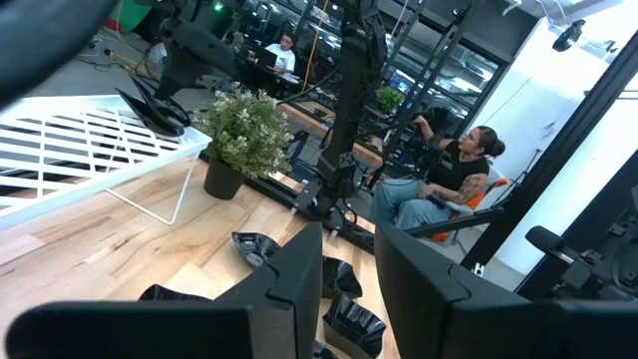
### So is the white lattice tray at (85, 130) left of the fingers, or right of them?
Left

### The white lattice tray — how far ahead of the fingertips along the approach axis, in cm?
25.1 centimeters

